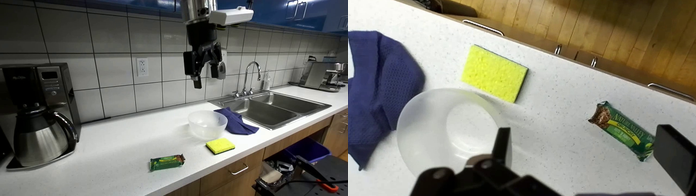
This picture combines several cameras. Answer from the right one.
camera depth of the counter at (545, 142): 20.4 inches
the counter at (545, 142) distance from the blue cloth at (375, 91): 13.4 inches
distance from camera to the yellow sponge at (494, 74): 19.5 inches
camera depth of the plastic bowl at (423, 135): 20.9 inches
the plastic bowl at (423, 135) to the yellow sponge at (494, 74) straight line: 7.4 inches
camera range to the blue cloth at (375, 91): 20.6 inches
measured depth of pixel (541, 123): 20.1 inches
